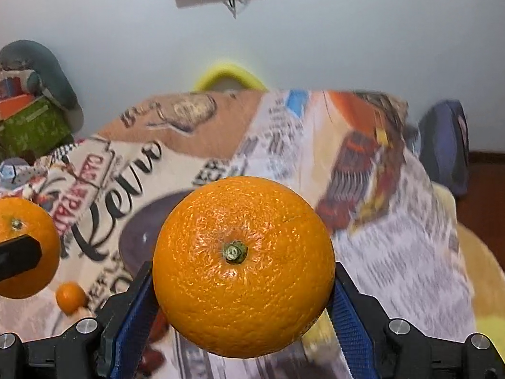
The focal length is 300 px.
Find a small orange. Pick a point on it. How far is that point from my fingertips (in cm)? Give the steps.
Where the fingertips would meet: at (243, 276), depth: about 12.9 cm
Small orange: at (242, 254), depth: about 8.3 cm
Ahead = object depth - fingertip depth = 8.3 - 12.9 = -4.6 cm
Right of the fingertips: about -0.1 cm
Down from the fingertips: about -2.0 cm
Total distance = sqrt(ahead^2 + right^2 + down^2) = sqrt((-4.6)^2 + (-0.1)^2 + (-2.0)^2) = 5.0 cm
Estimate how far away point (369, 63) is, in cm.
118.7
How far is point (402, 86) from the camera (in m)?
1.217
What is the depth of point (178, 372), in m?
0.225
